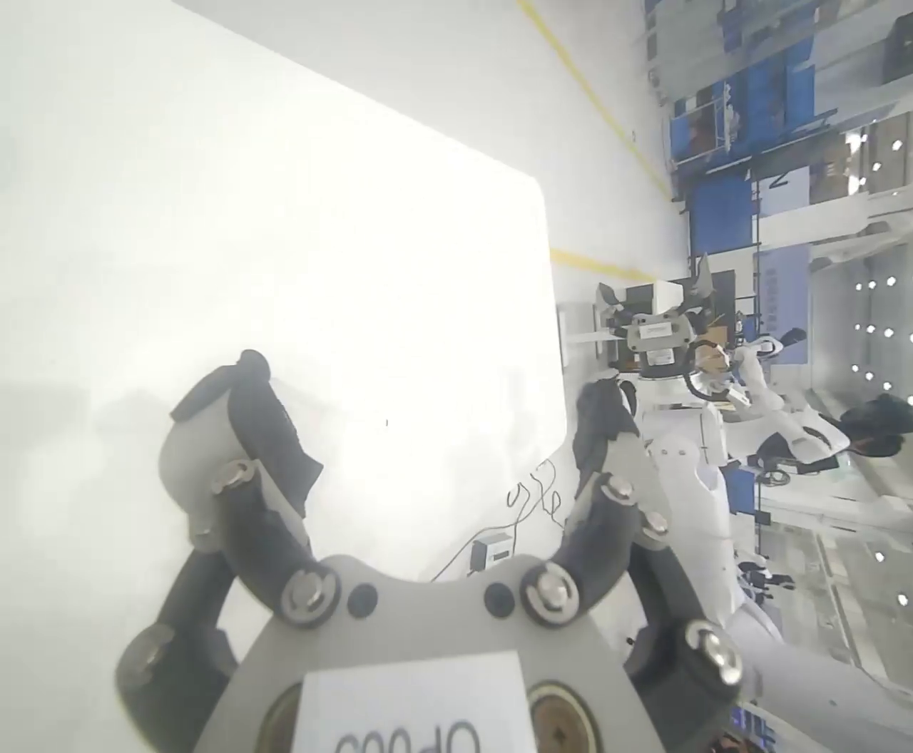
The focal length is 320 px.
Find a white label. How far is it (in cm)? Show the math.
Pixel: (413, 702)
Opposite edges: (297, 702), (527, 702)
Size in pixels = 527 - 297 = 230 px
True size ~ 3.4 cm
Distance = focal length * true size / size in pixels = 320 * 3.4 / 230 = 4.7 cm
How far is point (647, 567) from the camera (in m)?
0.079
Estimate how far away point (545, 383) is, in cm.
69.8
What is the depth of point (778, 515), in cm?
409.1
